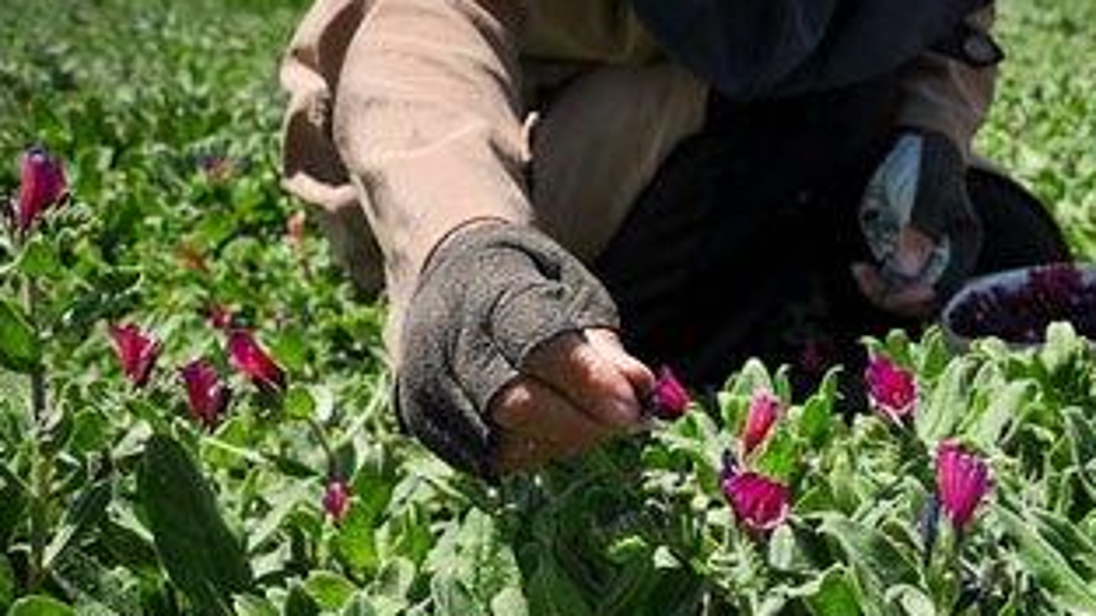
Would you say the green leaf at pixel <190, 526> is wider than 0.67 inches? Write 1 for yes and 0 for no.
1

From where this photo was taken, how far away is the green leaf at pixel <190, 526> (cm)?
121.8

